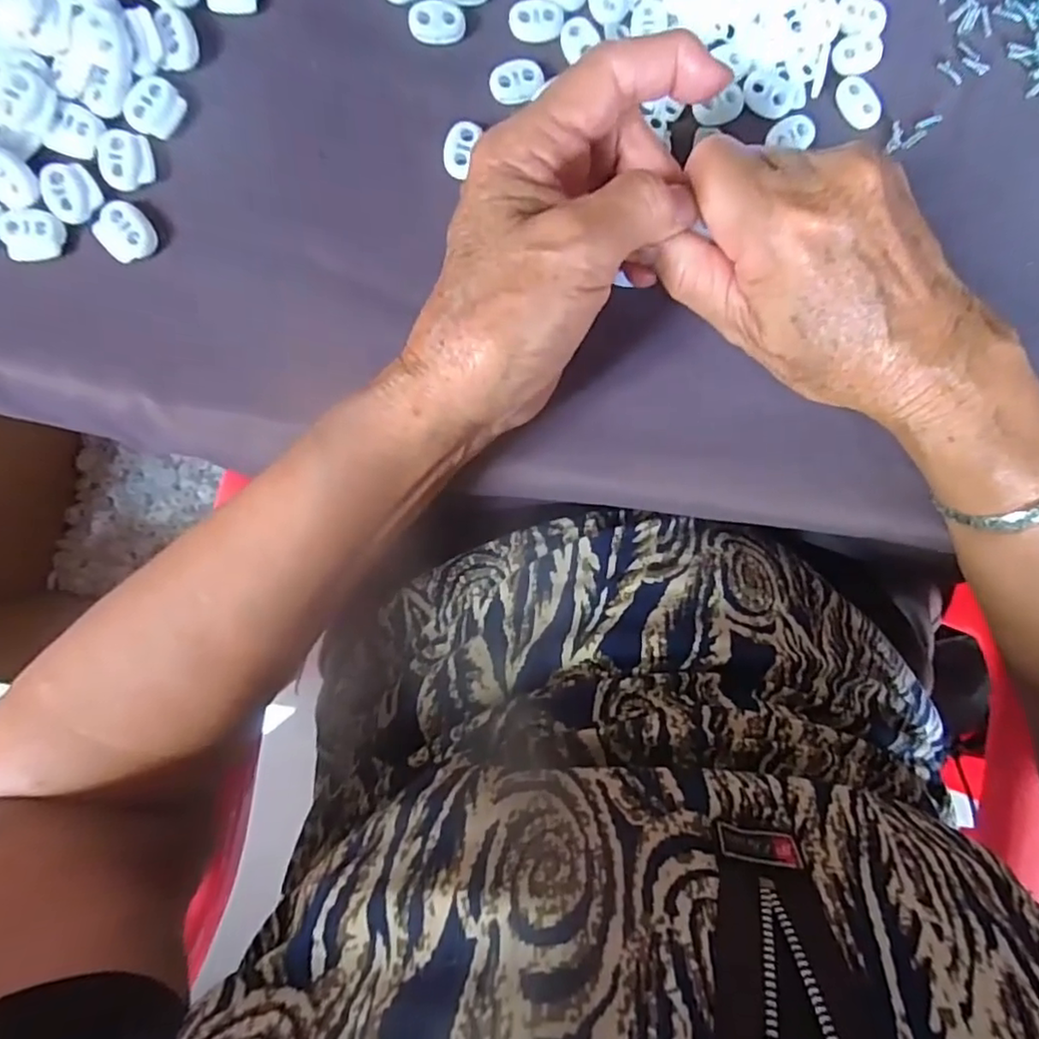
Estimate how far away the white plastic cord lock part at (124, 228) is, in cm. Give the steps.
Edge pixels: (104, 204), (152, 255)
Physical size ≈ 2.8 cm
Size in pixels = √((152 - 104)² + (255 - 204)²) = 70 px
Focal length ≈ 620 px
Distance = focal length × physical size / size in pixels = 620 × 2.8 / 70 = 24.8 cm
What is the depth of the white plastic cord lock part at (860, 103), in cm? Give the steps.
Edge pixels: (843, 78), (872, 127)
Physical size ≈ 2.5 cm
Size in pixels = √((872 - 843)² + (127 - 78)²) = 57 px
Distance = focal length × physical size / size in pixels = 620 × 2.5 / 57 = 27.2 cm
